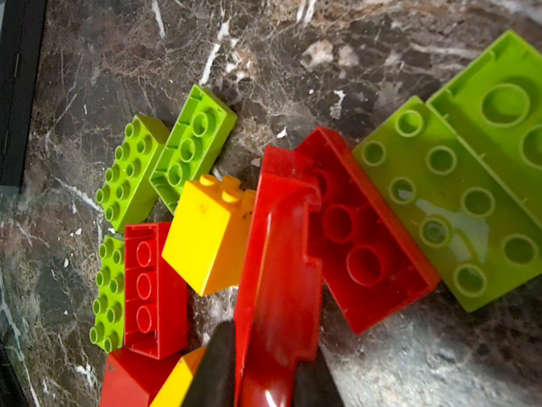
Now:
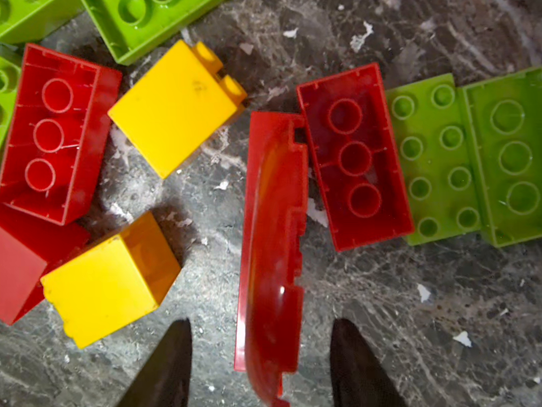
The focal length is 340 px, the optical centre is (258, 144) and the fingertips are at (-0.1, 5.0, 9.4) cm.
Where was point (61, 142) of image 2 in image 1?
[150, 288]
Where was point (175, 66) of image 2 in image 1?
[187, 200]
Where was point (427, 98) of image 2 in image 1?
[394, 132]
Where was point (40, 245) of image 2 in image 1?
[147, 380]
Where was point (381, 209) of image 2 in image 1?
[385, 270]
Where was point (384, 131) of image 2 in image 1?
[356, 182]
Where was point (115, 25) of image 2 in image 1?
[174, 189]
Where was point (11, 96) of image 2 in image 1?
[123, 264]
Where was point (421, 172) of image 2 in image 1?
[426, 212]
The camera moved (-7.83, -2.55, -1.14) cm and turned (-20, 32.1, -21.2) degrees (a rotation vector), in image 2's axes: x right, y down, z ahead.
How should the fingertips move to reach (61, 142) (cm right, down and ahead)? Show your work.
Same point in image 1: (150, 288)
Lens distortion: small
Corrected for the turn = (150, 288) rotated by (20, -32.1, 21.2) degrees = (-166, 85)
Parallax in x = -166 − 61 = -227 px
Pixels from centre = -166 − 258 = -424 px
Depth = (focal length × move right − pixels from centre × move ahead) / parallax = (340 × (-7.83) − (-424) × (-1.14)) / (-227) = (-2662.2 − 483.36) / (-227) = -3145.56 / (-227) = 13.9 cm
Right of the camera = (x − centre x) × depth / focal length = (61 − 258) × 13.9 / 340 = -8.1 cm
Down from the camera = (y − centre y) × depth / focal length = (142 − 144) × 13.9 / 340 = -0.1 cm
From the fingertips = (right, down, depth) − fingertips = (-8.1, -0.1, 13.9) − (-0.1, 5.0, 9.4) = (-8.0, -5.1, 4.5) cm
Would the fingertips close on that exact spot? no
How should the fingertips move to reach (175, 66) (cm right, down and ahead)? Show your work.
Same point in image 1: (187, 200)
Lens distortion: small
Corrected for the turn = (187, 200) rotated by (20, -32.1, 21.2) degrees = (-69, -10)
Parallax in x = -69 − 175 = -244 px
Pixels from centre = -69 − 258 = -327 px
Depth = (focal length × move right − pixels from centre × move ahead) / parallax = (340 × (-7.83) − (-327) × (-1.14)) / (-244) = (-2662.2 − 372.78) / (-244) = -3034.98 / (-244) = 12.4 cm
Right of the camera = (x − centre x) × depth / focal length = (175 − 258) × 12.4 / 340 = -3.0 cm
Down from the camera = (y − centre y) × depth / focal length = (66 − 144) × 12.4 / 340 = -2.8 cm
From the fingertips = (right, down, depth) − fingertips = (-3.0, -2.8, 12.4) − (-0.1, 5.0, 9.4) = (-2.9, -7.8, 3.0) cm
Would the fingertips close on that exact spot? no
